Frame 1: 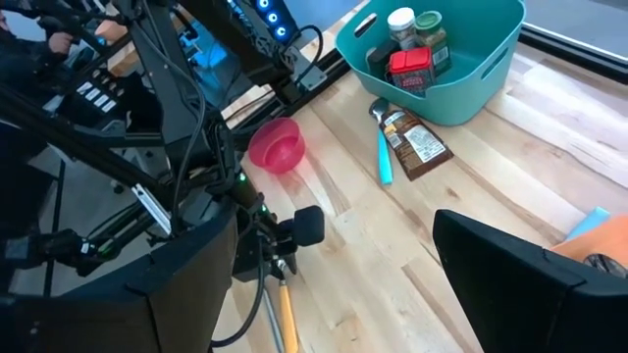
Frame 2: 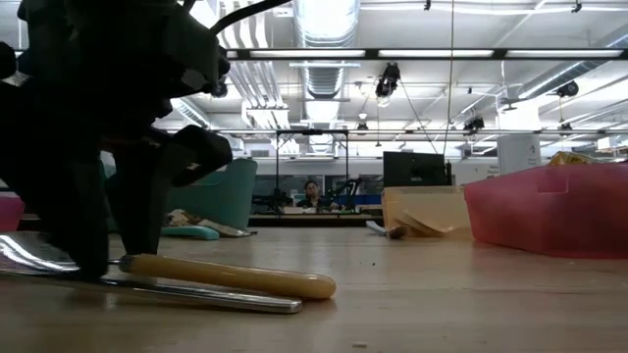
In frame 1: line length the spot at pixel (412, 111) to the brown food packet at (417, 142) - 6.2 centimeters
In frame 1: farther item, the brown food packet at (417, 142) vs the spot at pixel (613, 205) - The brown food packet at (417, 142)
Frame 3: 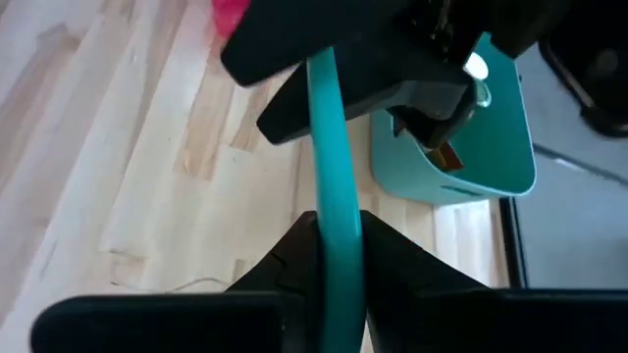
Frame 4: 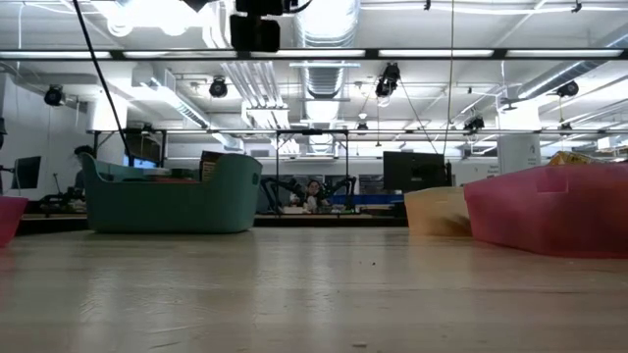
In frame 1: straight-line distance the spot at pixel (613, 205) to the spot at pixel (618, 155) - 7.2 centimeters
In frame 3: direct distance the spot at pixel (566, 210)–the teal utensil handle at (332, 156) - 245.1 centimeters
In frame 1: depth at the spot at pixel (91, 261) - 72.8 centimeters
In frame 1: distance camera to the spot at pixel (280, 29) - 224.8 centimeters
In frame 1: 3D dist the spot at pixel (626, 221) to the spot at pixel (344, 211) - 35.1 centimeters
